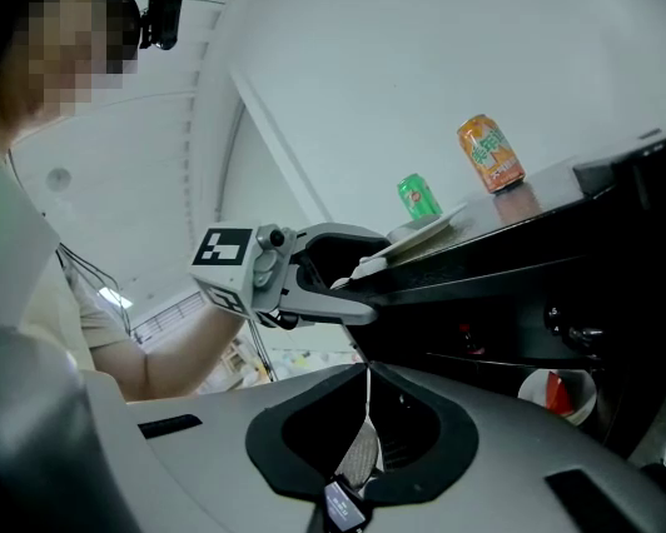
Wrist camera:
which is deeper the surface at (321,184) or the surface at (416,267)
That would be the surface at (321,184).

The surface at (416,267) is how far from the surface at (291,173)?
roughly 833 mm

What's the depth to the surface at (412,289)?
Somewhere near 129 mm.

depth from camera for the surface at (291,173)
I'd estimate 800 mm.

How far away does the surface at (321,100) sit from the point where this was shot?
Approximately 573 mm.

Which one is more in the foreground, the surface at (284,244) or the surface at (423,177)?
The surface at (284,244) is the nearer one.

